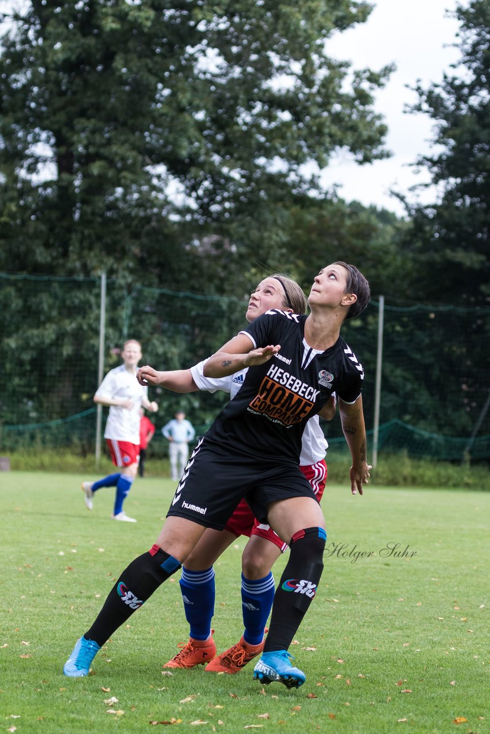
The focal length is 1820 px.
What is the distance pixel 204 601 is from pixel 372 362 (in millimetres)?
33917

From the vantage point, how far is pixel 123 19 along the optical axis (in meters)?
43.4

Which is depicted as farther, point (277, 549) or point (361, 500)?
point (361, 500)

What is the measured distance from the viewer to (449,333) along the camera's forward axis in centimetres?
4359

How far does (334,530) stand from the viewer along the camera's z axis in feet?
65.1

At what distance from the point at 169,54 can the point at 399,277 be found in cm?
1324

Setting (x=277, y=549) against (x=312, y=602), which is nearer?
(x=277, y=549)

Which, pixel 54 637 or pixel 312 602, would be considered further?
pixel 312 602

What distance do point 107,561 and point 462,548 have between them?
4.77 metres

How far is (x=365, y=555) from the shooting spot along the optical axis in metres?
16.4

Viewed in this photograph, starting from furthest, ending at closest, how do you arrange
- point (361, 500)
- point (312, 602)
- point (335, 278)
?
point (361, 500)
point (312, 602)
point (335, 278)

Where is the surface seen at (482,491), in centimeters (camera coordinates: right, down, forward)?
(520, 273, 3987)

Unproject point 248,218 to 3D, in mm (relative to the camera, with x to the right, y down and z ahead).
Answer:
(82, -3858, 47281)

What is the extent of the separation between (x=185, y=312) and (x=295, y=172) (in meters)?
9.14

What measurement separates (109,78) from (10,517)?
86.6ft

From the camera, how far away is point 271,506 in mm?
7664

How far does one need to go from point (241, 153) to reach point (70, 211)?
15.7 ft

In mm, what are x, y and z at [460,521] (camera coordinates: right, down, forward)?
(2785, 1999, 23594)

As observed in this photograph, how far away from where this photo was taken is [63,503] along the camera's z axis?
76.7ft

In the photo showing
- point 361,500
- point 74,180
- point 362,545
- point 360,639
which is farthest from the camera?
point 74,180

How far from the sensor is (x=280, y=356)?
774 cm

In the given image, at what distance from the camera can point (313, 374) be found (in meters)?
7.76

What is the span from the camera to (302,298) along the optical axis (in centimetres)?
902
